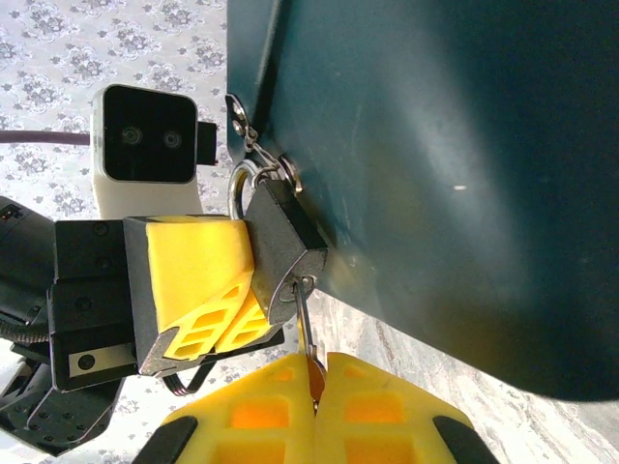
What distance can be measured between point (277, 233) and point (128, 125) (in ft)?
0.37

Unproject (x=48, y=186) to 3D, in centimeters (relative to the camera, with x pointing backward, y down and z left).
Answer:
(-62.6, -7.8, 43.9)

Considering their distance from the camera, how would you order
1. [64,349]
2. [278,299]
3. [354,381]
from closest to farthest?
[354,381] < [278,299] < [64,349]

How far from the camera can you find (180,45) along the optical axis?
0.65 metres

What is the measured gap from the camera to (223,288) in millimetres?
109

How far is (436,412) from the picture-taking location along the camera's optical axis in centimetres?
6.5

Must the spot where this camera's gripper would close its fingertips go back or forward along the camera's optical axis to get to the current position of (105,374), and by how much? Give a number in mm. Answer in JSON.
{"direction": "forward", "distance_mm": 62}

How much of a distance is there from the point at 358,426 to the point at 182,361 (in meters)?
0.10

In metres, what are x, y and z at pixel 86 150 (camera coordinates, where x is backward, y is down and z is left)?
(-0.634, -0.139, 0.380)

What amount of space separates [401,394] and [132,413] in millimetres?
749

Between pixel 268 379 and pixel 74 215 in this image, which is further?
pixel 74 215

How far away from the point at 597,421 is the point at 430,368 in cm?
11.7

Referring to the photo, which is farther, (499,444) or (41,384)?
(41,384)

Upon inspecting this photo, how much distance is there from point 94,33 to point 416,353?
0.70 meters

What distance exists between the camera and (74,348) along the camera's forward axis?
15.1cm

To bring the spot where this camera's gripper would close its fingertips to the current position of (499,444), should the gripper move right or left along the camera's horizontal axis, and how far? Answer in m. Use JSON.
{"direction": "right", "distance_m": 0.091}

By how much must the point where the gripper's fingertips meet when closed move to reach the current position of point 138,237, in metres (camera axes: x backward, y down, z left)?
(-0.035, -0.034, 0.060)

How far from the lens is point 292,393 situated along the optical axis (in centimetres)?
7.2

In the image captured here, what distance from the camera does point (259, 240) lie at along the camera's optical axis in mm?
108

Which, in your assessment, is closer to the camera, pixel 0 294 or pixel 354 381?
pixel 354 381

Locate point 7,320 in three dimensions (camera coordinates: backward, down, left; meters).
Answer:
(-0.205, 0.048, 0.166)

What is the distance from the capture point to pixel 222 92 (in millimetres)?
670

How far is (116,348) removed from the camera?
0.16m

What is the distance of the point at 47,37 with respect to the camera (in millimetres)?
614

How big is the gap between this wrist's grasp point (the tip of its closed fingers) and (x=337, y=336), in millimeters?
380

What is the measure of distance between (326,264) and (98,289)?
0.11 meters

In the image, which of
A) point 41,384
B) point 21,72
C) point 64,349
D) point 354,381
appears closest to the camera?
point 354,381
